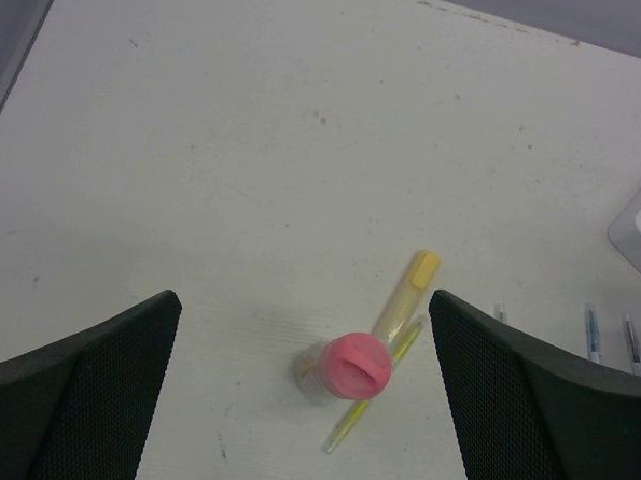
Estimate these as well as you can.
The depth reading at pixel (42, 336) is 33.6 centimeters.
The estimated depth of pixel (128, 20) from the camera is 45.7 centimeters.
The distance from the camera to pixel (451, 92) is 51.7 centimeters.
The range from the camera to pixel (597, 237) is 48.7 centimeters.
